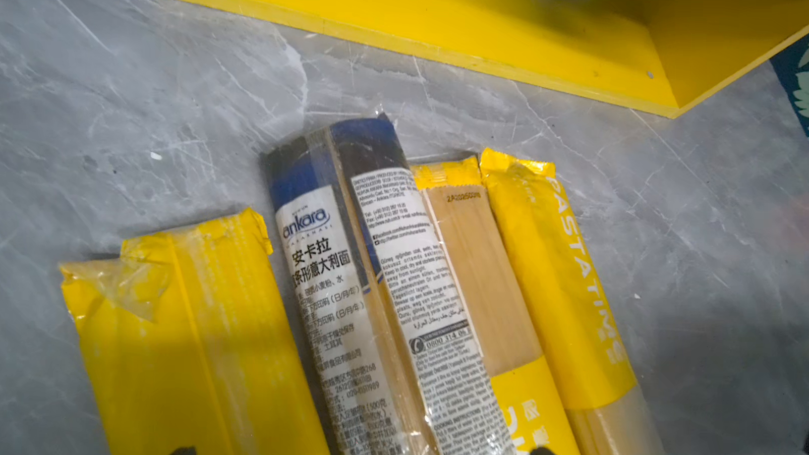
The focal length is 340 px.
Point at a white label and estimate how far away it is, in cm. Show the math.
Location: (466, 419)
Opposite edges: (419, 382), (482, 362)
Apparent span = √((482 − 419)² + (382 − 362)²) = 66 px
Physical span ≈ 3.2 cm
Distance from the camera = focal length × physical span / apparent span = 340 × 3.2 / 66 = 16.5 cm
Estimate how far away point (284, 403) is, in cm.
14.8
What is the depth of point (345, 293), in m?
0.165
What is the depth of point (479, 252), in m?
0.203
